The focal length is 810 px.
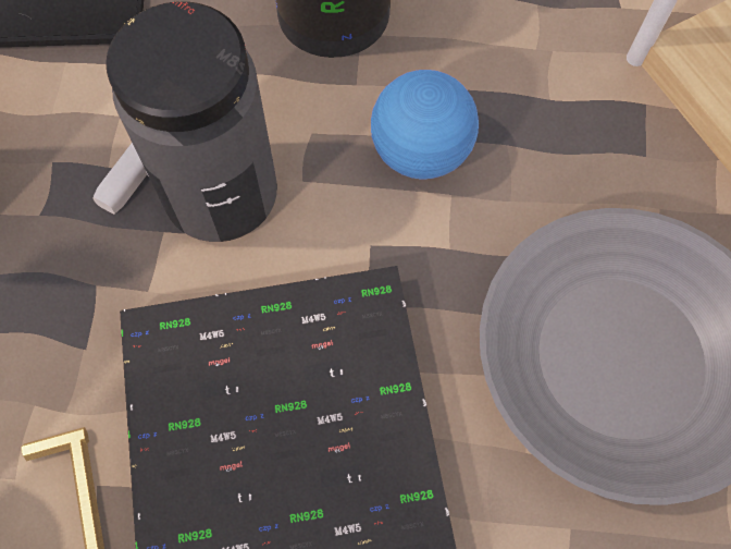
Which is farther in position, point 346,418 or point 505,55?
point 505,55

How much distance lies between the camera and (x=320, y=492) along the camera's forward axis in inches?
14.45

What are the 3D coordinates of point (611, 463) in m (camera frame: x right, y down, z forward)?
(0.115, 0.088, 0.379)

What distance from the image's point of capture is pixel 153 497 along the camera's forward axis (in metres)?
0.365

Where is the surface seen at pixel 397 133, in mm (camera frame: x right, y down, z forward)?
(16, -71, 405)

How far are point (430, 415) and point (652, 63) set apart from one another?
24.2 cm

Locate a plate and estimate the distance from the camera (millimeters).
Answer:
(635, 356), 407 millimeters

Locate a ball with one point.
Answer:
[424,124]

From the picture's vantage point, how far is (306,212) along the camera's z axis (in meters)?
0.439

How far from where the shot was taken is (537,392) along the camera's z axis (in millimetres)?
395

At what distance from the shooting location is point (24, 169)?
448 mm

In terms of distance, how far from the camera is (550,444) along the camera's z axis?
14.83 inches

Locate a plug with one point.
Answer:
(121, 182)

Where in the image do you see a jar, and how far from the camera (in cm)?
(195, 118), 32.4 cm

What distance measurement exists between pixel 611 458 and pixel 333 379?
136 millimetres

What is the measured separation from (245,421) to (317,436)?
0.114ft

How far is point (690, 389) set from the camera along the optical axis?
40.1 cm

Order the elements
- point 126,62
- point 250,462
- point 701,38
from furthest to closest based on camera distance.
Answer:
point 701,38, point 250,462, point 126,62

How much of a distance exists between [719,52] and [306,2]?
0.234 m

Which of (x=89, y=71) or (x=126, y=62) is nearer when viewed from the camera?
(x=126, y=62)

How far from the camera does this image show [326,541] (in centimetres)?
35.9
